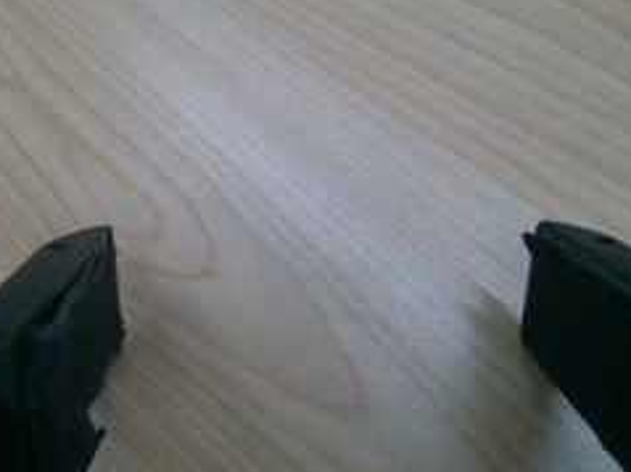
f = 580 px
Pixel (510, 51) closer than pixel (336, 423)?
no
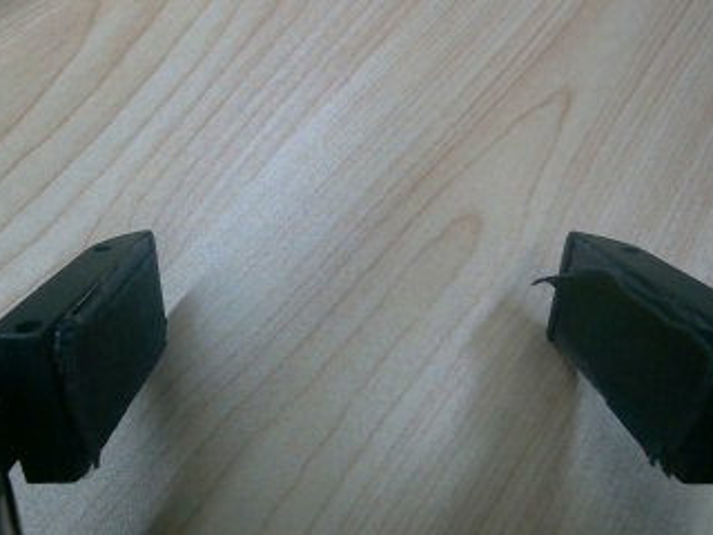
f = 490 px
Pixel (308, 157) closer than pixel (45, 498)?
no
